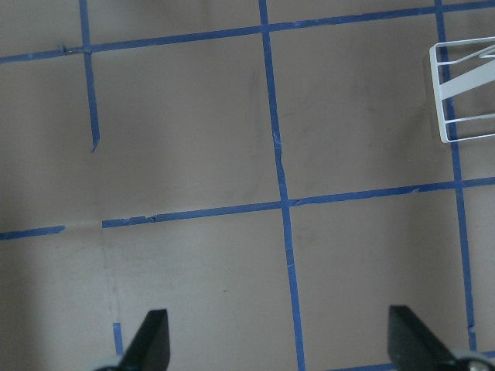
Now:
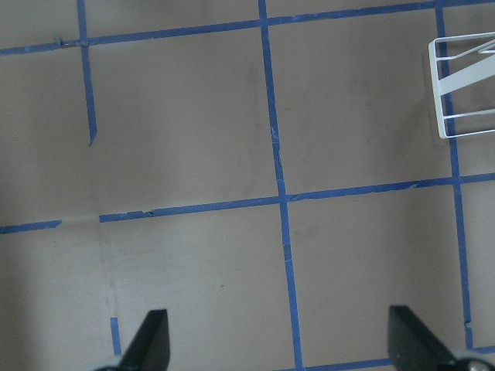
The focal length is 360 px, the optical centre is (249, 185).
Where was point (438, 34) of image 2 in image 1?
[439, 39]
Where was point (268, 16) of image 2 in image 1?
[270, 22]
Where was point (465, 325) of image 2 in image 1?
[469, 329]
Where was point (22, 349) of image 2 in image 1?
[26, 355]
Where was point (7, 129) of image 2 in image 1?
[11, 135]
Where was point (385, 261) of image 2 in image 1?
[388, 266]
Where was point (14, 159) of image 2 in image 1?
[18, 165]
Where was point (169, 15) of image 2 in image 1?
[171, 21]
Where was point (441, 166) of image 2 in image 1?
[443, 170]
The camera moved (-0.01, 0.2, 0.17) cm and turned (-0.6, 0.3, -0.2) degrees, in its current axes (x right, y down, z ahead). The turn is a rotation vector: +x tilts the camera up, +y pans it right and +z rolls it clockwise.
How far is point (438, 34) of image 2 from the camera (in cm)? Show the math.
Match in image 1: (439, 39)
Lens distortion: small
Corrected for the turn = (439, 39) rotated by (0.6, -0.3, 0.2) degrees = (438, 36)
Parallax in y = 36 - 34 = 2 px, too small to triangulate
Depth ~ 48.3 cm
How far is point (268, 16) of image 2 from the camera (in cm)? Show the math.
Match in image 1: (270, 22)
Lens distortion: small
Corrected for the turn = (270, 22) rotated by (0.6, -0.3, 0.2) degrees = (269, 18)
Parallax in y = 18 - 16 = 2 px, too small to triangulate
Depth ~ 48.3 cm
